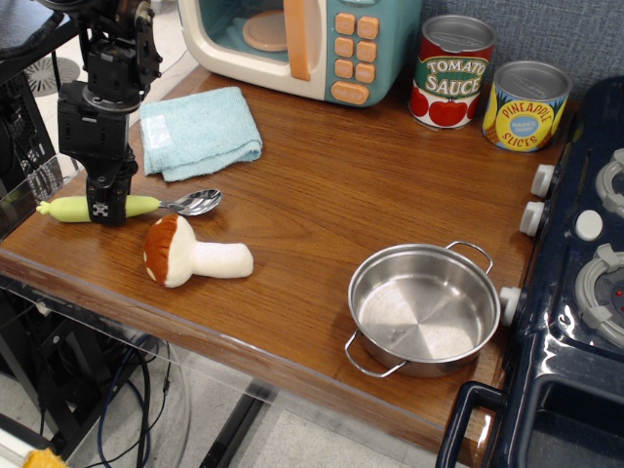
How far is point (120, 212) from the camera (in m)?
0.463
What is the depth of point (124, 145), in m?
0.443
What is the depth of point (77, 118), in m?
0.424
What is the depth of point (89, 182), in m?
0.442
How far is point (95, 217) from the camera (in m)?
0.473
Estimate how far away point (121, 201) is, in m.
0.456
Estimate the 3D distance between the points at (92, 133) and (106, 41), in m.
0.066
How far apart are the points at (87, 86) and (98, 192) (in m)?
0.078
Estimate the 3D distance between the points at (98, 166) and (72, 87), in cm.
5.9
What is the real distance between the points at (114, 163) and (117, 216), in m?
0.048
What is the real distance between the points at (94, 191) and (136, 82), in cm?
8.9
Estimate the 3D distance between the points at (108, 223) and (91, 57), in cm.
13.5
